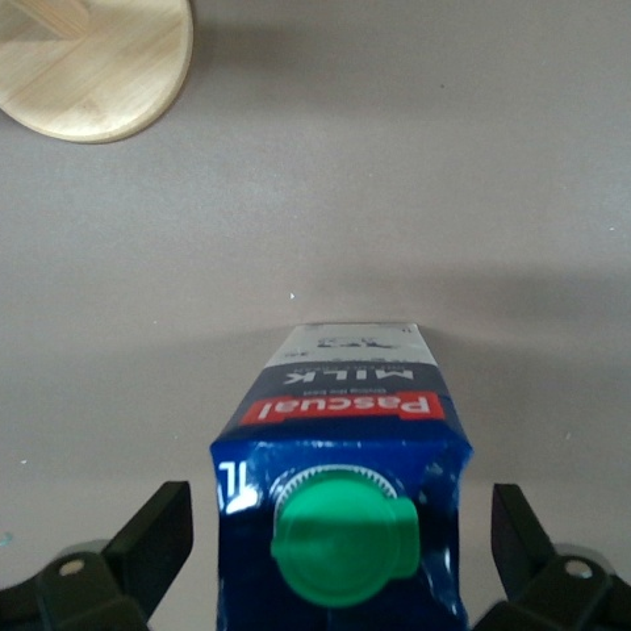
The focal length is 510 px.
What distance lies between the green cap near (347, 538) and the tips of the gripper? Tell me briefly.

Roughly 4.4 cm.

